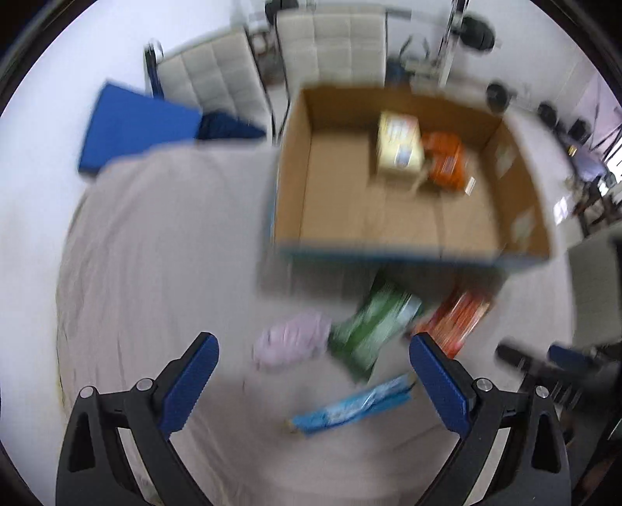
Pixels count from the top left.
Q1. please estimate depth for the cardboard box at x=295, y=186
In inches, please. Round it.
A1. 11 in, roughly.

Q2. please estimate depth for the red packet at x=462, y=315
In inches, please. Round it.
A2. 10 in, roughly.

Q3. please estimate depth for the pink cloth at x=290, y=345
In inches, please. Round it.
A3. 11 in, roughly.

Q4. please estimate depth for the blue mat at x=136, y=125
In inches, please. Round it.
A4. 19 in, roughly.

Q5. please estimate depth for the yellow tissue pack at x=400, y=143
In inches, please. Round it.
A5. 11 in, roughly.

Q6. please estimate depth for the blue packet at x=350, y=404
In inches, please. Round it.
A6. 10 in, roughly.

